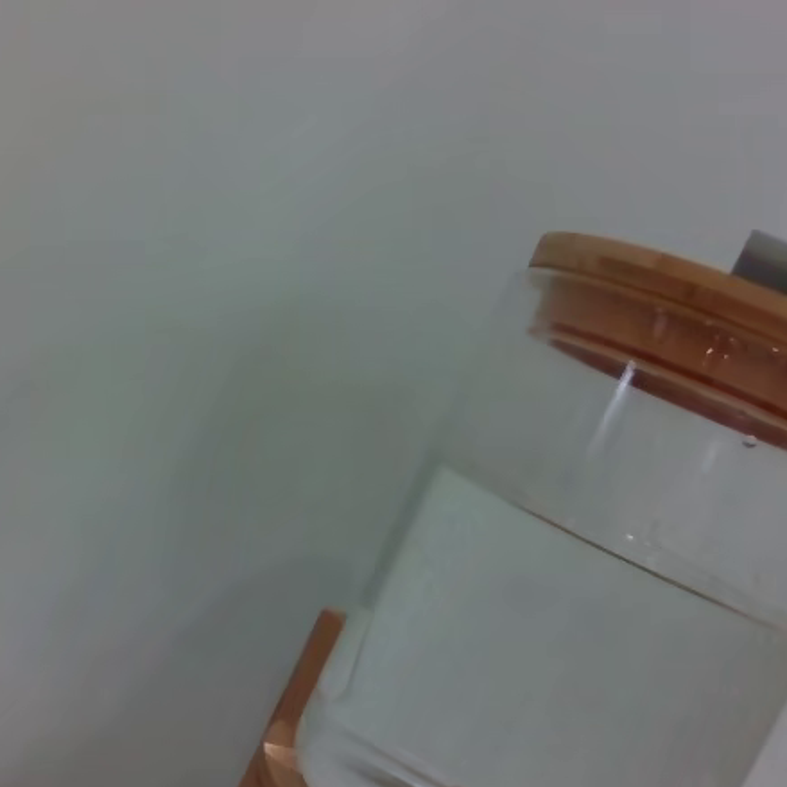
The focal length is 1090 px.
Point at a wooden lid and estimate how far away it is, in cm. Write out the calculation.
Location: (712, 341)
Endpoints: (667, 399), (717, 271)
Size in the image = √((717 − 667)² + (399 − 271)²) = 137 px
Real size ≈ 4.1 cm
Depth = focal length × real size ÷ size in the image = 1090 × 4.1 ÷ 137 = 32.6 cm
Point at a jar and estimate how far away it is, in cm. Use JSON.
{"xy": [585, 635], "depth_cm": 34.8}
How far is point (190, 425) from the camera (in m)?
0.477
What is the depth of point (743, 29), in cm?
52.9
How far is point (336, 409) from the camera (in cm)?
50.4
